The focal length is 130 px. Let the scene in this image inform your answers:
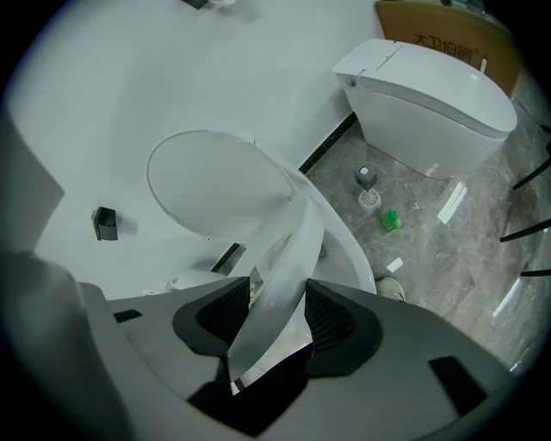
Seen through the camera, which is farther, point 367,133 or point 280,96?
point 367,133

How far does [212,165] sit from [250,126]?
36.8cm

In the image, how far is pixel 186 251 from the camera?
37.37 inches

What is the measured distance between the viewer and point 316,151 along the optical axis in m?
0.794

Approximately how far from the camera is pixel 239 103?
1.412ft

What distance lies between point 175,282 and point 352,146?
1558mm

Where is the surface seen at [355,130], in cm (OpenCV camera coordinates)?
(53.9, -59.3, 71.4)

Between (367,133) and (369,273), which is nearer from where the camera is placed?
(369,273)

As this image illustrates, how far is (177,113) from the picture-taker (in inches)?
13.61

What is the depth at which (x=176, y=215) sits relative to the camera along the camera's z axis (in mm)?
353

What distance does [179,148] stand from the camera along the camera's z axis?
246mm

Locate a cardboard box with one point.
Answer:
[448, 35]

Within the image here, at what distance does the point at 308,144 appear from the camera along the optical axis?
73.6 cm

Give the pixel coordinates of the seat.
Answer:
[288,251]

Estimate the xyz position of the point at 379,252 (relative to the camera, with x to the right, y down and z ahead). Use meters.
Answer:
(0.521, 0.181, 0.548)

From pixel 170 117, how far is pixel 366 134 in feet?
3.113

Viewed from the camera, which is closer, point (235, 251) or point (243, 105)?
point (243, 105)

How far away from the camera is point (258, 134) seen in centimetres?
57.4

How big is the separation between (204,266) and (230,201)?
1.214 m
